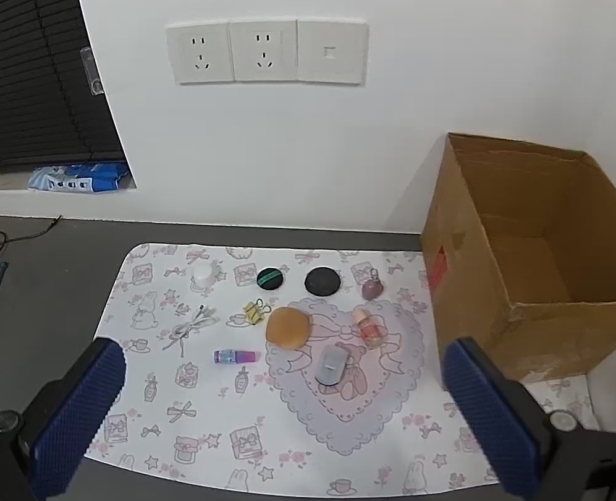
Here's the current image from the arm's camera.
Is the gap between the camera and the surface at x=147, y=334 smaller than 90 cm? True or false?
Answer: True.
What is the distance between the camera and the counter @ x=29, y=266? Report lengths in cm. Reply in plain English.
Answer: The camera is 60.5 cm from the counter @ x=29, y=266.
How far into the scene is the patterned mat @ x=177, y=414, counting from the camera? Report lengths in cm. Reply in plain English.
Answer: Estimated at 45.3 cm.
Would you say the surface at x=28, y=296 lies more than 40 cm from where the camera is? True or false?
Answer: True.
